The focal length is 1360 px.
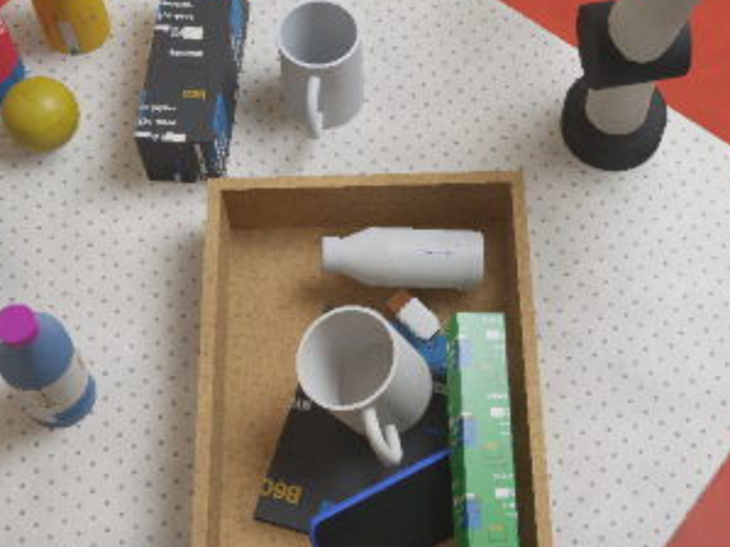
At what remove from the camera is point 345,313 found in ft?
3.385

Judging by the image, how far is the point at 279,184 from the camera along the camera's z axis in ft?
3.669

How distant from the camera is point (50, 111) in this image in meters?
1.173

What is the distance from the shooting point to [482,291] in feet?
3.774

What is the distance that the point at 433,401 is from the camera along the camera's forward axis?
1098 mm

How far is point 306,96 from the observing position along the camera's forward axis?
1146mm

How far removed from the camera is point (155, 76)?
46.05 inches

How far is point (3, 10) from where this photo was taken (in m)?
1.293
